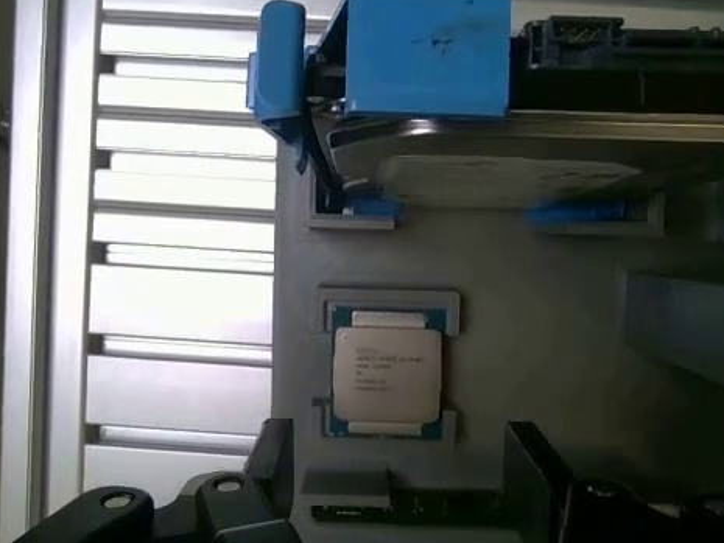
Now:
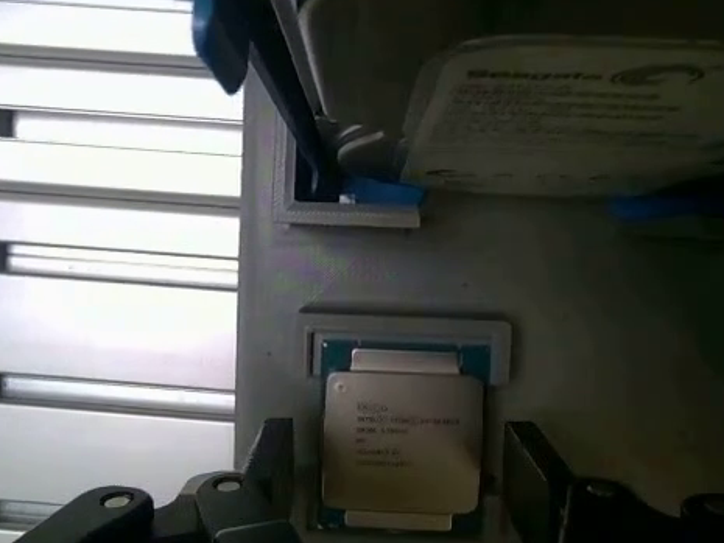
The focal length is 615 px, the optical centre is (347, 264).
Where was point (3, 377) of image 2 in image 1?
[106, 338]
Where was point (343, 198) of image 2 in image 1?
[345, 210]
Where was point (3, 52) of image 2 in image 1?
[108, 110]
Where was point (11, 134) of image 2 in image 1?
[111, 167]
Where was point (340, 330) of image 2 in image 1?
[344, 299]
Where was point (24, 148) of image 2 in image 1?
[124, 177]
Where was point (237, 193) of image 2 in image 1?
[273, 207]
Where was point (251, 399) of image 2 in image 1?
[283, 348]
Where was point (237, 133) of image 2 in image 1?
[272, 164]
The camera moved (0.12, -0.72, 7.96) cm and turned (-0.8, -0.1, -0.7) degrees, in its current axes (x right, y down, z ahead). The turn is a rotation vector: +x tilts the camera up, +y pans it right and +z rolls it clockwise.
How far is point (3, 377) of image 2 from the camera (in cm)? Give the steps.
Match in image 1: (106, 338)
Lens distortion: small
Corrected for the turn = (106, 338) rotated by (0.8, 0.1, 0.7) degrees = (107, 326)
Parallax in x = 107 − 3 = 104 px
Pixels from centre = 107 − 347 = -240 px
Depth = (focal length × move right − pixels from centre × move ahead) / parallax = (615 × 0.12 − (-240) × 7.96) / 104 = (73.8 − (-1910.4)) / 104 = 1984.2 / 104 = 19.1 cm
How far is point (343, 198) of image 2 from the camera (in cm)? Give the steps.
Match in image 1: (345, 210)
Lens distortion: small
Corrected for the turn = (345, 210) rotated by (0.8, 0.1, 0.7) degrees = (347, 201)
Parallax in x = 347 − 343 = 4 px, too small to triangulate
Depth by eye ≈ 15.7 cm
